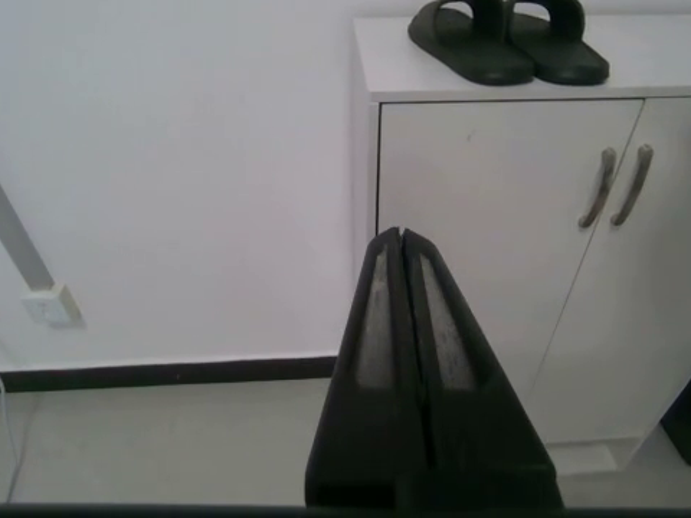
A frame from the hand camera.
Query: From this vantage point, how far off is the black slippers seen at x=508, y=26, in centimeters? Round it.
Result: Its depth is about 42 cm.
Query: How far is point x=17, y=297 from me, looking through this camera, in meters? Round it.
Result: It's about 0.77 m away.
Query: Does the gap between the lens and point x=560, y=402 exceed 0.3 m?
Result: Yes.
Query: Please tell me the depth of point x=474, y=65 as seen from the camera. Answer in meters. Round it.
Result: About 0.36 m.
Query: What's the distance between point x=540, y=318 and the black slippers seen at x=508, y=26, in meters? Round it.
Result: The distance is about 0.31 m.
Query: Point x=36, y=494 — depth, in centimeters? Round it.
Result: I'd estimate 77 cm.
